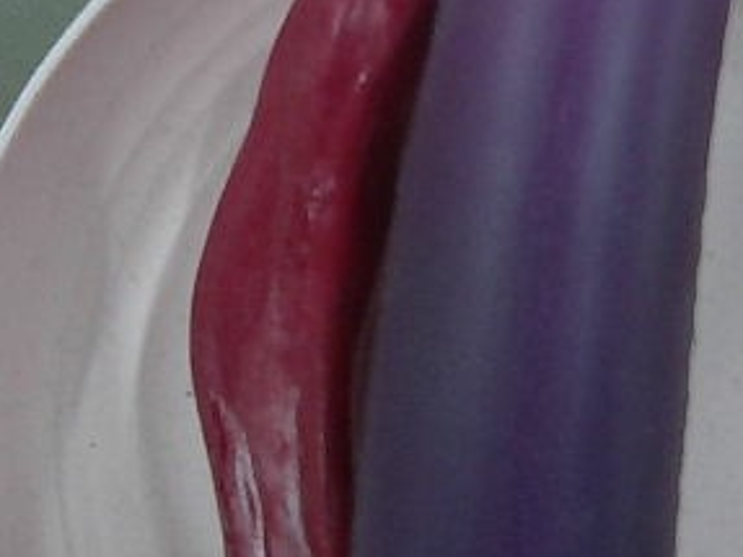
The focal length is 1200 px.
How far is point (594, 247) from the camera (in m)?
0.143
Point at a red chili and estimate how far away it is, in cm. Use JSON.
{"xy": [291, 257], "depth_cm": 18.1}
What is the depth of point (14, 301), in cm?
21.0
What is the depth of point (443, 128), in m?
0.153
